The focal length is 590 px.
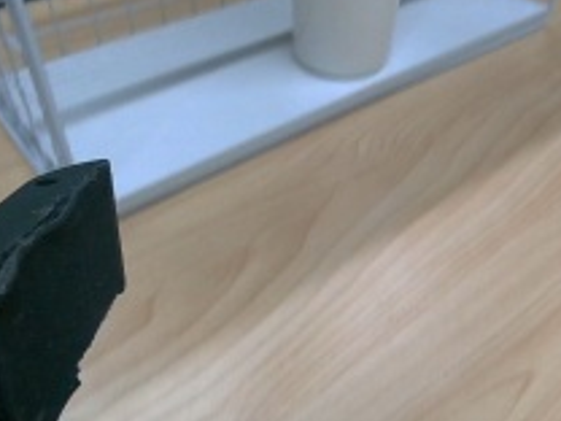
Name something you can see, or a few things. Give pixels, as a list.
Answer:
- wire rack (4, 44)

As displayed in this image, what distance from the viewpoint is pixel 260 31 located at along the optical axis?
425 mm

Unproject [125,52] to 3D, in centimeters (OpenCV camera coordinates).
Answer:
(-10.3, -10.6, 40.0)

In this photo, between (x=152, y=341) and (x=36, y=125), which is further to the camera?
(x=36, y=125)

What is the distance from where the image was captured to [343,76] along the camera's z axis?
37.1 cm

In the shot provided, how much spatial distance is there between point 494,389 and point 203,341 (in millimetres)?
122

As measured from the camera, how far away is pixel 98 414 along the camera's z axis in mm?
228

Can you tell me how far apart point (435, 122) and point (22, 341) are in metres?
0.331

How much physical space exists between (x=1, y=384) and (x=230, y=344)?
18.5cm

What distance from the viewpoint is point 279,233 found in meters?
0.297

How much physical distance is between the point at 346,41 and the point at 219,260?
16.0cm

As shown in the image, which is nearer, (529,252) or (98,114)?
(529,252)

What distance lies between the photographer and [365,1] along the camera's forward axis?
1.102 feet

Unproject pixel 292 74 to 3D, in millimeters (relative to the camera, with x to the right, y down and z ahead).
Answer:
(9, -89, 381)

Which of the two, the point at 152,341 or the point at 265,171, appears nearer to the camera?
the point at 152,341

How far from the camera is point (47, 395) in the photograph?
0.078 m

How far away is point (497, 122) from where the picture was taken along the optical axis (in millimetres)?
369

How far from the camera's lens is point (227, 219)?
1.003 ft
